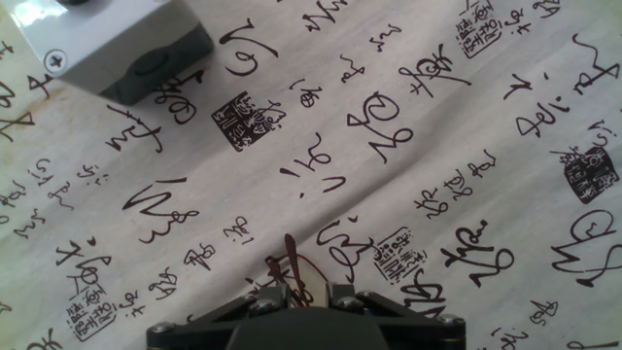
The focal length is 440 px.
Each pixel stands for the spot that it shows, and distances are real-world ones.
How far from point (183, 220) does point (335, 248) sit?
0.332 ft

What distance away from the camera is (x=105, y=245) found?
11.27 inches

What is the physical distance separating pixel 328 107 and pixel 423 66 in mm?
67

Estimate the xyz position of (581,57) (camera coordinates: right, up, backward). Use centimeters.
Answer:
(17.7, 7.5, -29.1)

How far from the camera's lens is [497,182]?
287 millimetres

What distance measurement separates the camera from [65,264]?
286 mm

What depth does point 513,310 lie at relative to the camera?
0.29 meters

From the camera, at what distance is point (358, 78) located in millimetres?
289

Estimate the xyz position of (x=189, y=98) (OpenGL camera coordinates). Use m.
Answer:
(-0.082, 0.047, -0.288)

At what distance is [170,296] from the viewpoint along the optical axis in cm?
28.4

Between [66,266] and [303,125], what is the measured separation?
179mm

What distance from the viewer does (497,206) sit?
0.29 m

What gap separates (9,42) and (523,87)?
13.35 inches

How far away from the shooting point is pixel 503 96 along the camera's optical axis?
0.29 meters

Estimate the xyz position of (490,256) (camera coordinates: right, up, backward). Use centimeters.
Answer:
(11.5, -5.6, -28.8)

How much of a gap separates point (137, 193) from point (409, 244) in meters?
0.18

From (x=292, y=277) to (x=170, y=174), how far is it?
4.09 inches

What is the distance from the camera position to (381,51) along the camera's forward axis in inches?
11.40
